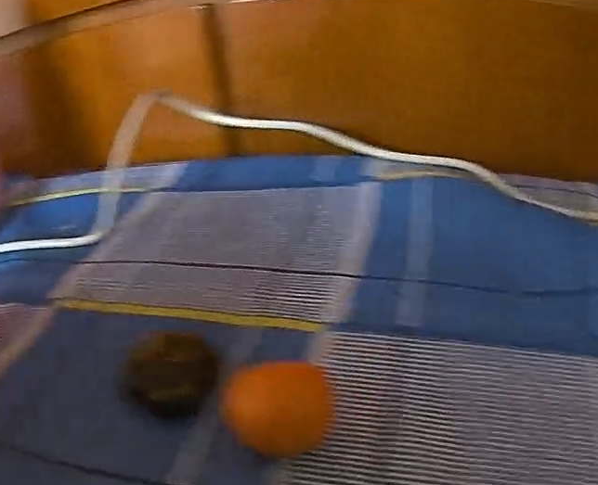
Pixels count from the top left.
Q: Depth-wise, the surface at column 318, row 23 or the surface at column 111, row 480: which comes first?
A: The surface at column 111, row 480, by the look of it.
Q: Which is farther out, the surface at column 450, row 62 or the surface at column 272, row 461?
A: The surface at column 450, row 62, I'd say.
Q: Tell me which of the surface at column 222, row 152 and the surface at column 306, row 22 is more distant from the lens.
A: The surface at column 222, row 152 is farther.
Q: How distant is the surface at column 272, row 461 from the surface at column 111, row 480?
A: My estimate is 67 mm.
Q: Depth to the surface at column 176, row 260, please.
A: Around 351 mm.
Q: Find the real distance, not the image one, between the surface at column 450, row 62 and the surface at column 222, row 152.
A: Close to 210 mm.
